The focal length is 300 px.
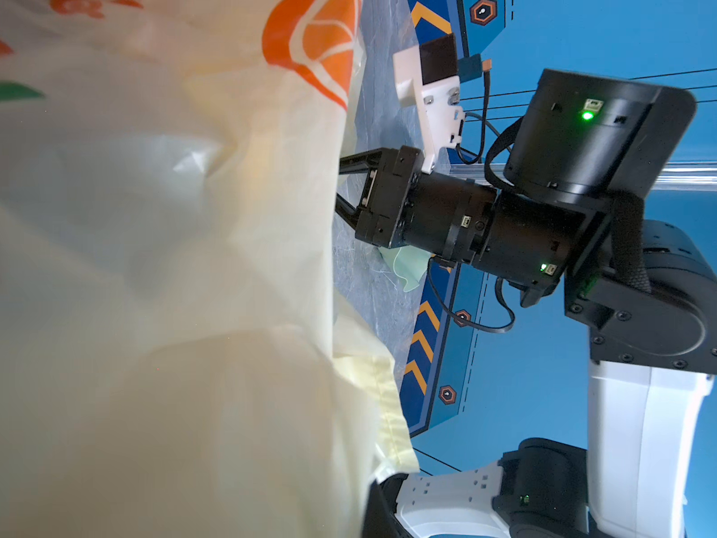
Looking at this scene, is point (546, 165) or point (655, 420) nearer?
point (546, 165)

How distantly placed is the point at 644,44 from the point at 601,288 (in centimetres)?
56.1

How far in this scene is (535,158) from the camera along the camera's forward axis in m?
0.182

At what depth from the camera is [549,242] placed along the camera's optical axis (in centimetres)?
20.3

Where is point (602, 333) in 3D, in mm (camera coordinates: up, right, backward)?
(-37, 151, -194)

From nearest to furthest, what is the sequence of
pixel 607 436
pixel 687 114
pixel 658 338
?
pixel 687 114 → pixel 658 338 → pixel 607 436

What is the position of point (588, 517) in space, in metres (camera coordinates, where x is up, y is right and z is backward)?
(-0.208, 0.204, -0.281)

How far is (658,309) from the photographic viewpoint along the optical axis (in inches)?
6.85

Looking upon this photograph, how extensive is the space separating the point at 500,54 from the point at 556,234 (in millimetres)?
528

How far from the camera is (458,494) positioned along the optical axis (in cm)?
37.6

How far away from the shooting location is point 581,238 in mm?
199

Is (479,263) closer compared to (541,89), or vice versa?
(541,89)

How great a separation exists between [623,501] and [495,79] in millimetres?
651

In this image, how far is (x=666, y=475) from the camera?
22.5 centimetres

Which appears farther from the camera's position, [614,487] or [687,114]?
[614,487]

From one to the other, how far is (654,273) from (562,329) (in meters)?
0.690

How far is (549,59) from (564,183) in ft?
1.758

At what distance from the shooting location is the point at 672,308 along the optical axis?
0.171 m

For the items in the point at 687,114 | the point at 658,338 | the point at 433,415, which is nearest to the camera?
the point at 687,114

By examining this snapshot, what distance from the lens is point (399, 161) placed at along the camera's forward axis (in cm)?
22.4

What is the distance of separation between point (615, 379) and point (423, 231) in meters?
0.157

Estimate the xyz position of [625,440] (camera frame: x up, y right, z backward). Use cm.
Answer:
(-11.4, 19.0, -22.5)

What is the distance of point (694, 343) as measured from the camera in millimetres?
175
